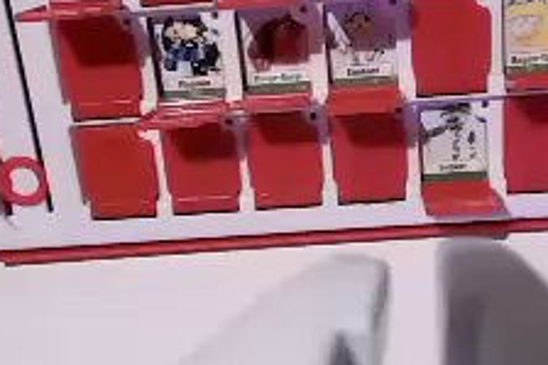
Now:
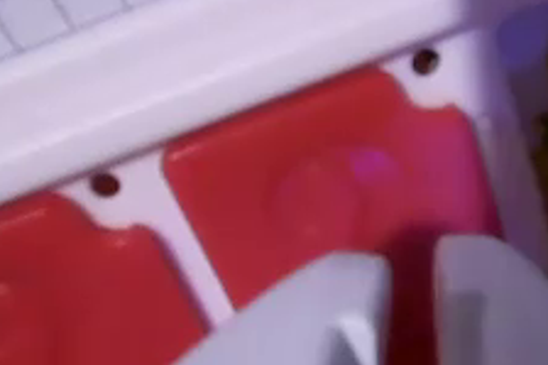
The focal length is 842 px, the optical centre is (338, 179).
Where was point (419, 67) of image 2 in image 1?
out of view
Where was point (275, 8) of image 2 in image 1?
out of view
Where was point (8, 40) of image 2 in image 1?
out of view
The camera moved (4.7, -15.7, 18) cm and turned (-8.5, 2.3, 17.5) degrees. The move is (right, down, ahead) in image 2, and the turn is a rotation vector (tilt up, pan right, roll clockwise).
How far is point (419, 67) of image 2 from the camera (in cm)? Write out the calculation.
In image 1: out of view, so can't triangulate
Depth by eye ≈ 7.6 cm
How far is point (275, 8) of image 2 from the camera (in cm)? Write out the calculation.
In image 1: out of view, so can't triangulate
Depth by eye ≈ 7.0 cm
